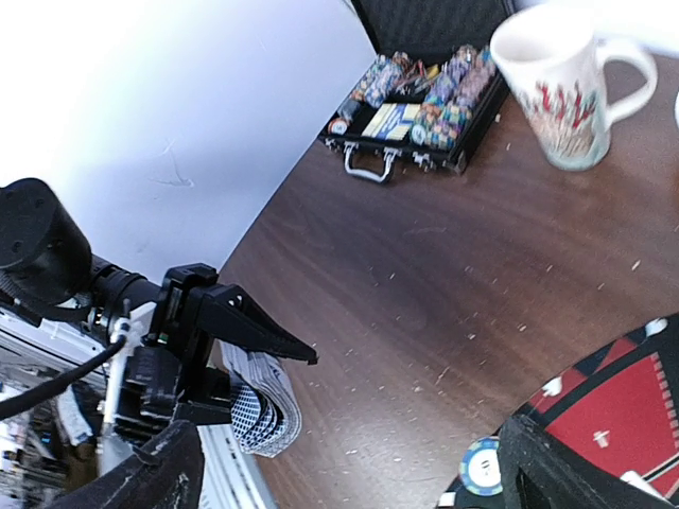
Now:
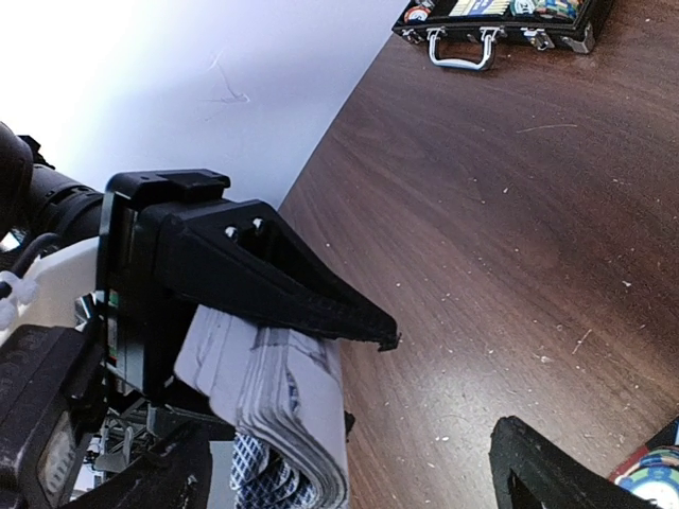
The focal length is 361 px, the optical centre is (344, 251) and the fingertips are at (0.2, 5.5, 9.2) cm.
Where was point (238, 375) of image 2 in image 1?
[246, 371]
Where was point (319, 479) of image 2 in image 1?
[287, 414]
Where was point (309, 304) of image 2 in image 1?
[273, 340]
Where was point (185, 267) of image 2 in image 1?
[213, 321]
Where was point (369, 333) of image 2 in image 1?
[303, 355]
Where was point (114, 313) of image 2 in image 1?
[160, 345]
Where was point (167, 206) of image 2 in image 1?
[200, 288]
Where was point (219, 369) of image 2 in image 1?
[239, 366]
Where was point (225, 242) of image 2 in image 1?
[233, 310]
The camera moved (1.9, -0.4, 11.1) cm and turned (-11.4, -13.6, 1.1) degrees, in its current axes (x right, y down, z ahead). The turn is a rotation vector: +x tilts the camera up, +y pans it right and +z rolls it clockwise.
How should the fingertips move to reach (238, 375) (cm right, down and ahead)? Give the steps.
In image 1: (246, 371)
Lens distortion: small
Without the rotation = (246, 371) rotated by (11.4, 13.6, -1.1) degrees = (338, 293)
Parallax in x = 338 - 238 = 100 px
Pixels from centre = 338 - 344 = -6 px
Depth = (focal length * move right - pixels from centre * move ahead) / parallax = (361 * 1.9 - (-6) * 11.1) / 100 = (685.9 - (-66.6)) / 100 = 752.5 / 100 = 7.5 cm
Right of the camera ≈ -2.4 cm
Down from the camera ≈ 2.8 cm
From the fingertips = (right, down, depth) - fingertips = (-2.4, 2.8, 7.5) - (0.2, 5.5, 9.2) = (-2.6, -2.7, -1.7) cm
Is that point where the fingertips would close? no
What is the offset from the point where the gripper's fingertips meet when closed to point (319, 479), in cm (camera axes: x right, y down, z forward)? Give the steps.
In image 1: (287, 414)
Lens distortion: large, but it has little effect on this depth
Without the rotation = (287, 414) rotated by (11.4, 13.6, -1.1) degrees = (377, 333)
Parallax in y = 333 - 479 = -146 px
Pixels from centre = 333 - 251 = 82 px
Depth = (focal length * move down - pixels from centre * move ahead) / parallax = (361 * (-0.4) - 82 * 11.1) / (-146) = (-144.4 - 910.2) / (-146) = -1054.6 / (-146) = 7.2 cm
Right of the camera ≈ -0.6 cm
Down from the camera ≈ 5.3 cm
From the fingertips = (right, down, depth) - fingertips = (-0.6, 5.3, 7.2) - (0.2, 5.5, 9.2) = (-0.8, -0.2, -2.0) cm
Is that point where the fingertips would close? yes
